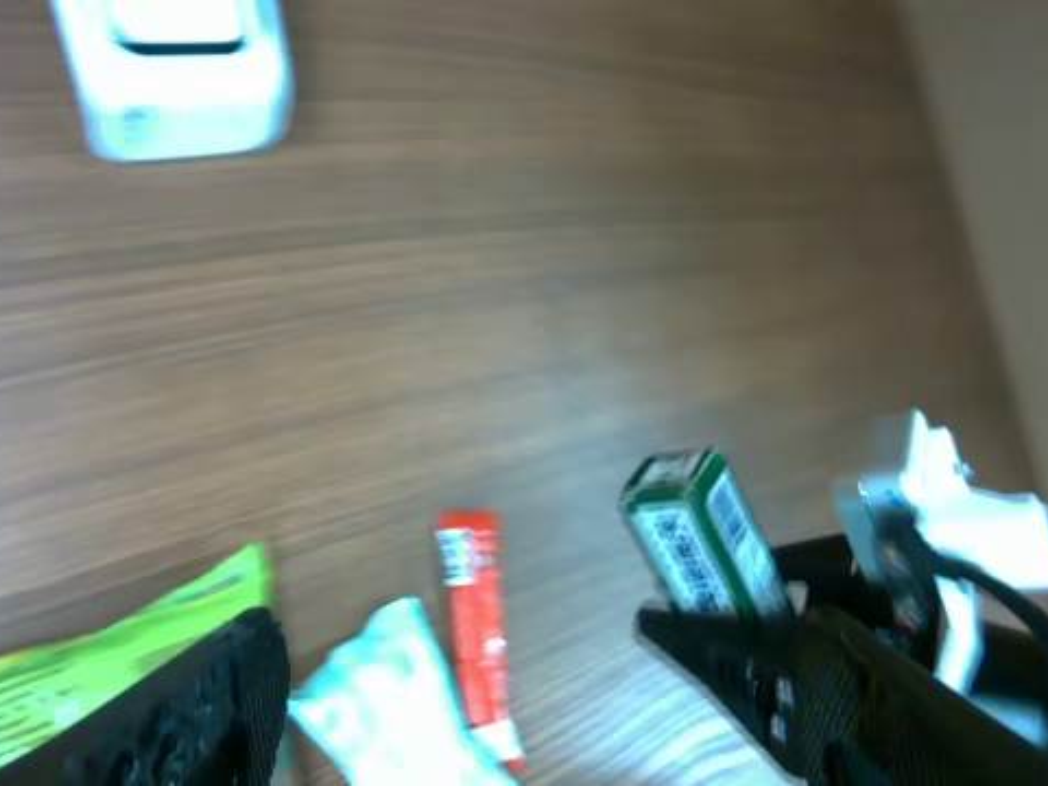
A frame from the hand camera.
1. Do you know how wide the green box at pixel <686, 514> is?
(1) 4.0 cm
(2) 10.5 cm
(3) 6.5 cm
(1) 4.0 cm
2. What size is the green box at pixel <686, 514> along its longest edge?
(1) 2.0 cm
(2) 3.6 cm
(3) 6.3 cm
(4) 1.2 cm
(3) 6.3 cm
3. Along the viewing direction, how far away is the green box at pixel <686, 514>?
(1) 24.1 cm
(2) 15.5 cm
(1) 24.1 cm
